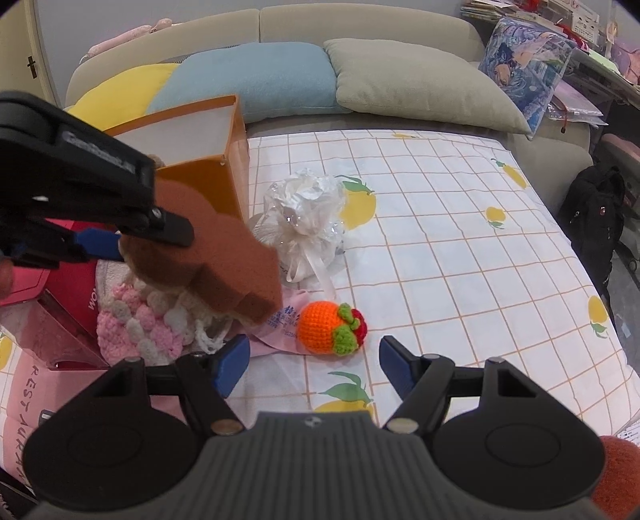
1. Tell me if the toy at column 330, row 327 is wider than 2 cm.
Yes.
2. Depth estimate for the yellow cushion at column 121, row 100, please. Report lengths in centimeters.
49.1 cm.
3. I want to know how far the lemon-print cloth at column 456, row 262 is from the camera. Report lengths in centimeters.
28.9 cm.
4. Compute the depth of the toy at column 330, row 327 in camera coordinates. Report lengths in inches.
8.1 in.
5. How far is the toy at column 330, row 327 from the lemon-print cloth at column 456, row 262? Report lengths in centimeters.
16.6 cm.
